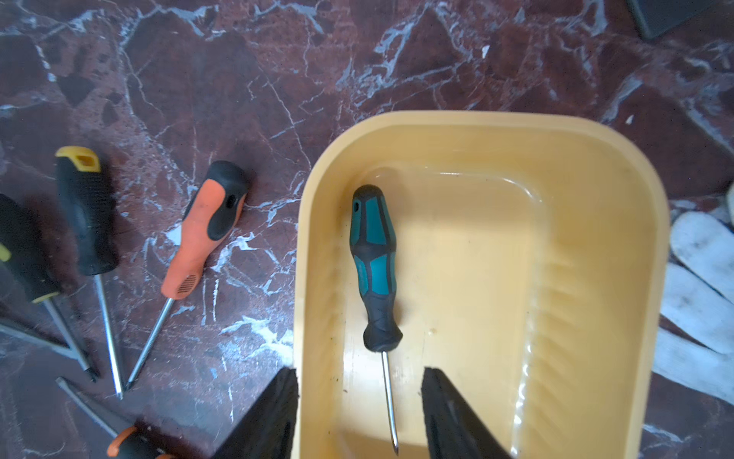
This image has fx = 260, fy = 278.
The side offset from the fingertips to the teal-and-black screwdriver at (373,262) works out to 0.8 cm right.
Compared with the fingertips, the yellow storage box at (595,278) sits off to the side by 12.8 cm right.
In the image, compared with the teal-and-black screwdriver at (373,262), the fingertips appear lower.
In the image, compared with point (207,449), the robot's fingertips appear higher.
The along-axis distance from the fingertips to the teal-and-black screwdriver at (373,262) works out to 6.8 cm.
